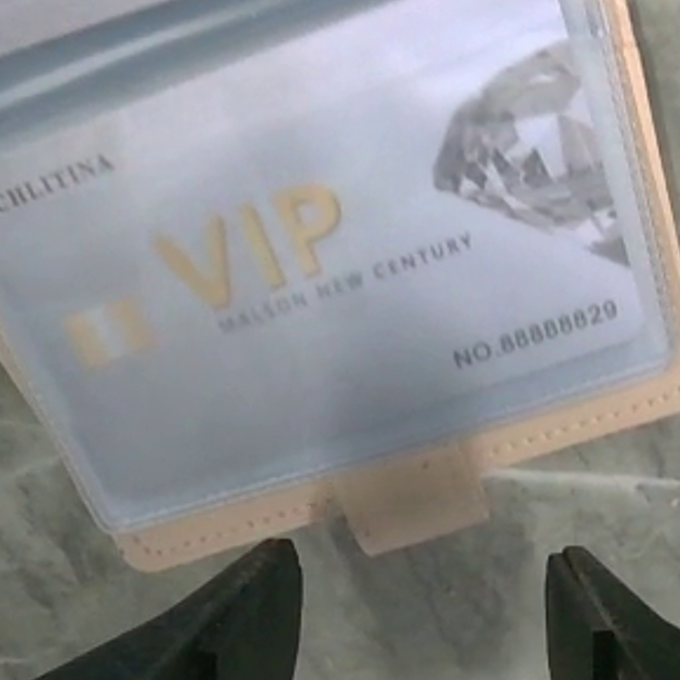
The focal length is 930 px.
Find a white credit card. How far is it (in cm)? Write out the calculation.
Location: (260, 269)
Edge pixels: (25, 373), (598, 150)
Size in pixels = sqrt((598 - 25)^2 + (373 - 150)^2) = 615 px
True size: about 9.0 cm
Distance from the camera = focal length * true size / size in pixels = 930 * 9.0 / 615 = 13.6 cm
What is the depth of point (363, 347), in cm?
13.6
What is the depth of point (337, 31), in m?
0.117
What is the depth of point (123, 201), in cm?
12.6
